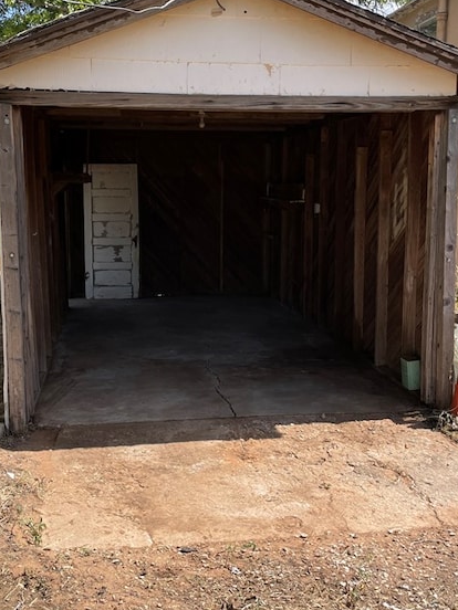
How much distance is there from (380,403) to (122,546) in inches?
126

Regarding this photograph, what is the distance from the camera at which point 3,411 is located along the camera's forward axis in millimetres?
6054

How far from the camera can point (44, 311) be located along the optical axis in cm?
747

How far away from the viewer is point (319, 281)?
9.44 meters

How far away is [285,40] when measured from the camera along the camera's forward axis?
18.7 feet

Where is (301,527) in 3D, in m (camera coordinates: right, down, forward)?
(0.40, 1.24, 4.06)

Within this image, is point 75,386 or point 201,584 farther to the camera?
point 75,386

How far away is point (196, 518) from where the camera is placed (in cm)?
417

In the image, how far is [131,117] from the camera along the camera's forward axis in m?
8.55

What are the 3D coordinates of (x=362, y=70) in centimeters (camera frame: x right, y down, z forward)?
(106, -187, 585)

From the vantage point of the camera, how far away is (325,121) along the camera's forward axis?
351 inches

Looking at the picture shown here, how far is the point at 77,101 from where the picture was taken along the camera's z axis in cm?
544

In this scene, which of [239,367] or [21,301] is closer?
[21,301]

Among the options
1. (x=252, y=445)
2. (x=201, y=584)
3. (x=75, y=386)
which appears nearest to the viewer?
(x=201, y=584)

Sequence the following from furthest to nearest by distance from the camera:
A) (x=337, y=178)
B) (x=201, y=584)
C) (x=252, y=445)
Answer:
1. (x=337, y=178)
2. (x=252, y=445)
3. (x=201, y=584)

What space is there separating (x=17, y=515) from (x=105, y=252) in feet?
26.4

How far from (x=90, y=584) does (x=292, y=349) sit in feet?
17.2

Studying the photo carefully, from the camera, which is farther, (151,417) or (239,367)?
(239,367)

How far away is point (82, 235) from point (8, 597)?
905cm

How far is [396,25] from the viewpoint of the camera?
5.58 m

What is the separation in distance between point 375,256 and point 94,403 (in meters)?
3.33

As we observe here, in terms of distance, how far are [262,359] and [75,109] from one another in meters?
3.32

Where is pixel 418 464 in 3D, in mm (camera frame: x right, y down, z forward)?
(1300, 1097, 5051)
